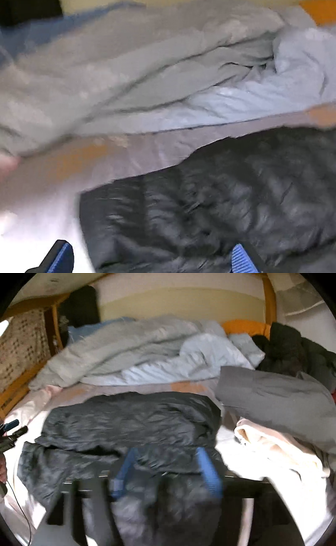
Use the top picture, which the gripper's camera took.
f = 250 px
Input: Compare the depth of the bed sheet @ 23,254 and the point at 42,1. Which is farther?
Output: The point at 42,1
Input: The point at 83,187 closer than 90 centimetres to the lens? Answer yes or no.
Output: Yes
Input: Find the distance between the bed sheet @ 23,254 and the point at 255,185.
Output: About 33.3 centimetres
Input: What's the z-distance of the point at 36,223 from the camera?
Output: About 34.3 centimetres
Input: distance from the point at 42,1 to the point at 159,194?
Output: About 100.2 centimetres
Input: Estimate how far from the lens the point at 109,218 is.
Output: About 25.4 centimetres
Input: I want to know how far the point at 255,185 is from the camera.
Output: About 27.9 centimetres
